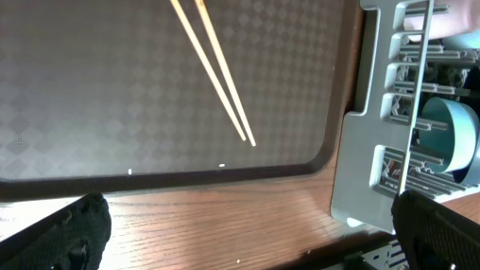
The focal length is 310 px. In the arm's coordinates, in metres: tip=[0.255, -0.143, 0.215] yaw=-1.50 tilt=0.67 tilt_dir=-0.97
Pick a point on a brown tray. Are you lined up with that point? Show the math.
Brown tray: pixel (81, 100)
Going straight down, the gripper lands at: (109, 108)
Error right in the picture ≈ -0.022 m
Error up in the picture ≈ 0.008 m
Picture right, in the arm's axes = (cos(yaw), sin(yaw)) = (cos(-1.50), sin(-1.50)) = (0.071, -0.997)
Picture up, in the arm's axes = (-sin(yaw), cos(yaw)) = (0.997, 0.071)
Move = error right * picture right + error up * picture up = -0.022 * (0.071, -0.997) + 0.008 * (0.997, 0.071) = (0.006, 0.023) m
Target = tip + move = (0.255, -0.143) + (0.006, 0.023) = (0.261, -0.120) m
Distance to move = sqrt(0.006^2 + 0.023^2) = 0.024 m
Lined up (within 0.02 m)? 0.024 >= 0.02, so no
